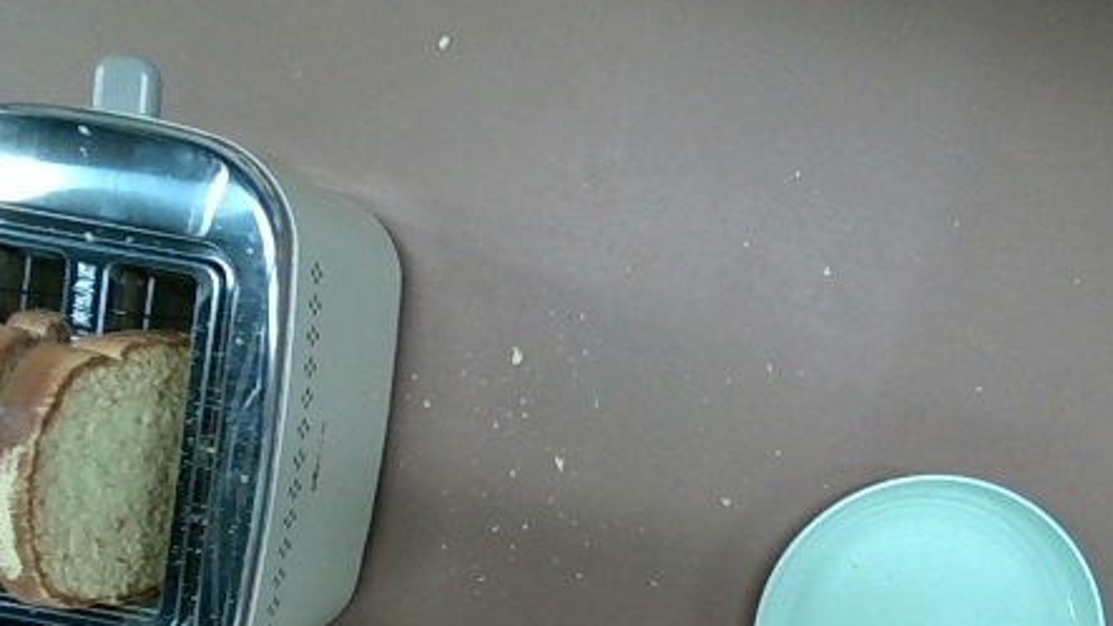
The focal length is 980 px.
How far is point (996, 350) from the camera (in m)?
0.552
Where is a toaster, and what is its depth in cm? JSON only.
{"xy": [104, 214], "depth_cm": 37.0}
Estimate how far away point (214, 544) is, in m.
0.386
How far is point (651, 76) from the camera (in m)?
0.538
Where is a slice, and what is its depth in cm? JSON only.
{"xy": [86, 423], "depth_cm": 35.3}
